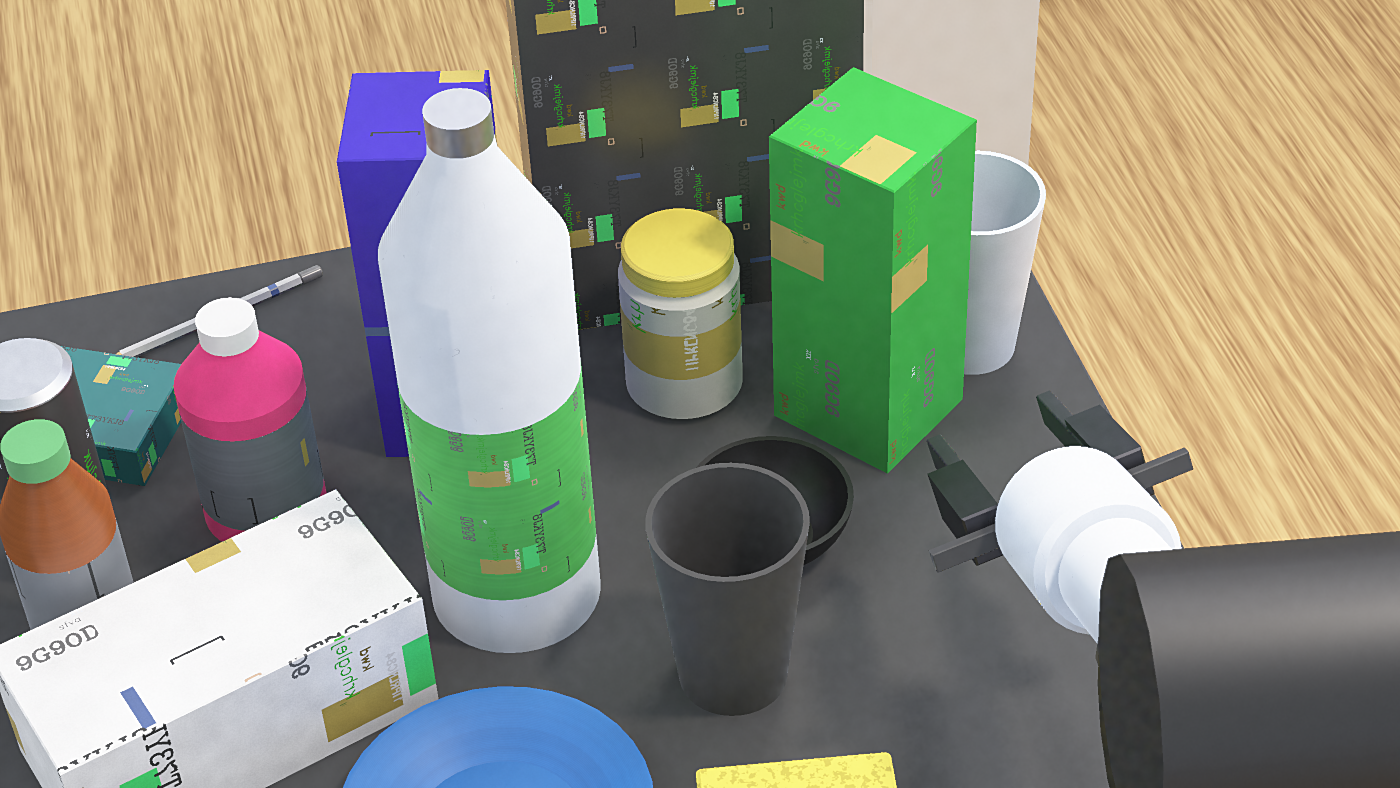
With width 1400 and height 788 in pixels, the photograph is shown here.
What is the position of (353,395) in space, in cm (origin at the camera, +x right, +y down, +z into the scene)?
(-19.6, 0.1, 142.8)

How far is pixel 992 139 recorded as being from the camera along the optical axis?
2563 mm

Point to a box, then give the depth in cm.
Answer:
(225, 662), 118.5 cm

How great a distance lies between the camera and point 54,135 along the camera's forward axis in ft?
9.322

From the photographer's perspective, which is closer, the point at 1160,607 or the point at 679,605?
the point at 1160,607

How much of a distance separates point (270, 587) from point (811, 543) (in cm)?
27.3

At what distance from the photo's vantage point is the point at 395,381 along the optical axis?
135.1 cm

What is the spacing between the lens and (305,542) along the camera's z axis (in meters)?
1.240

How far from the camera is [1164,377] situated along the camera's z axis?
2491 millimetres

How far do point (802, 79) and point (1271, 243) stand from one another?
1.375 meters

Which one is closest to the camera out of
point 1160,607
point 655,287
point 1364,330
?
point 1160,607

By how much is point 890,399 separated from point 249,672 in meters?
0.368

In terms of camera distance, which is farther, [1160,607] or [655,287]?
[655,287]

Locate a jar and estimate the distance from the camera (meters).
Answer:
(680, 314), 1.343 meters

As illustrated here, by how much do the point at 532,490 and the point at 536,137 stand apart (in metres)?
0.239

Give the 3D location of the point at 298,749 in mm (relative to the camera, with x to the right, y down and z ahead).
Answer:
(-194, 172, 1224)

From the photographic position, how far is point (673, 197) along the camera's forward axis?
4.618ft

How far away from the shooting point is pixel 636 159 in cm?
138.5

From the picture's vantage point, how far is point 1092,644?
4.184ft
